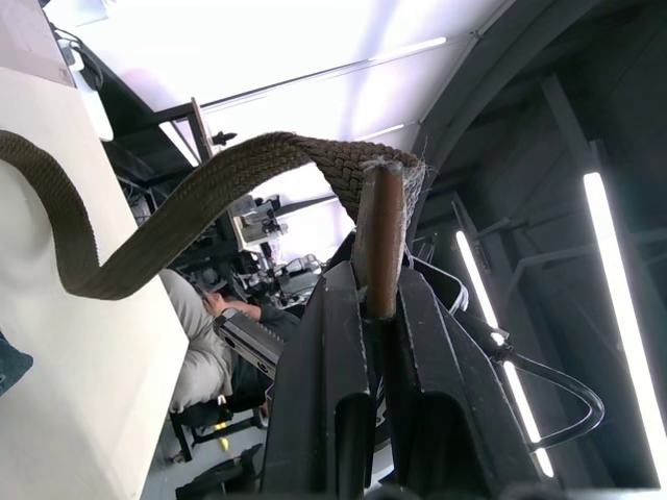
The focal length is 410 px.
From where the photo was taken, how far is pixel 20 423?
0.813 feet

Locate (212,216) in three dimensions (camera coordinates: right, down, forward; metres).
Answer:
(-0.052, -0.014, 0.177)

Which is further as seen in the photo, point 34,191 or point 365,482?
point 34,191

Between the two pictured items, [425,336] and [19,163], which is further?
[19,163]

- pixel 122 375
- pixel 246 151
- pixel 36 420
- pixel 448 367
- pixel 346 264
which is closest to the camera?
pixel 448 367

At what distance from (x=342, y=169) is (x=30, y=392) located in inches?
11.02

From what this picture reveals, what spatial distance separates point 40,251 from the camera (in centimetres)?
31.9

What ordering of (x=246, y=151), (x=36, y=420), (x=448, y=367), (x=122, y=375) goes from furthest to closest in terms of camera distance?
(x=122, y=375) → (x=36, y=420) → (x=246, y=151) → (x=448, y=367)

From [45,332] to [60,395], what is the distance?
4.6 centimetres

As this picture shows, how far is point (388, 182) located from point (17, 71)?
47.3cm

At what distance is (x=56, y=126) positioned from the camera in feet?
1.440

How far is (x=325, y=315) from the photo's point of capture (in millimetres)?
72

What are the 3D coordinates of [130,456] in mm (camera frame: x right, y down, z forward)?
(-178, 182, 358)

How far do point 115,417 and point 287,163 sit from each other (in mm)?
326

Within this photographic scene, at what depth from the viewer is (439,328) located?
0.228 feet

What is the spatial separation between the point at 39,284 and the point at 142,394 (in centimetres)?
16.7

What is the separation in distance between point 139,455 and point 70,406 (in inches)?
4.13

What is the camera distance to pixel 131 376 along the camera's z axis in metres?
0.410

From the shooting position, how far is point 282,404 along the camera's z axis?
6.2cm

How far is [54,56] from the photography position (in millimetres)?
496

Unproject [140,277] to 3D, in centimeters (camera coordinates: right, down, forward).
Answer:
(-9.9, 1.5, 21.1)

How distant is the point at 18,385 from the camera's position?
0.842 feet
